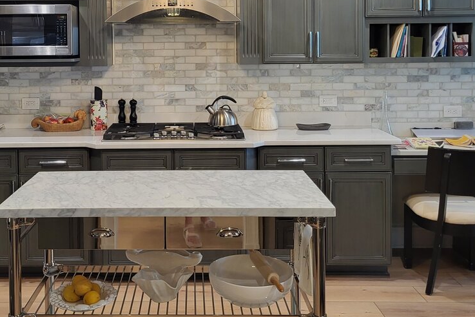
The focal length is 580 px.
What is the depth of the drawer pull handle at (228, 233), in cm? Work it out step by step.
Endpoints: (216, 234), (243, 234)
Actual span ≈ 10.0 cm
Apparent span = 243 - 216 = 27 px
Distance from the camera = focal length × actual span / apparent span = 580 × 10.0 / 27 = 214.8 cm
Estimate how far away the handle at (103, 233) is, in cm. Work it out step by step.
Endpoints: (89, 234), (114, 232)
Actual span ≈ 9.7 cm
Apparent span = √((114 - 89)² + (234 - 232)²) = 25 px
Distance from the camera = focal length × actual span / apparent span = 580 × 9.7 / 25 = 225.0 cm
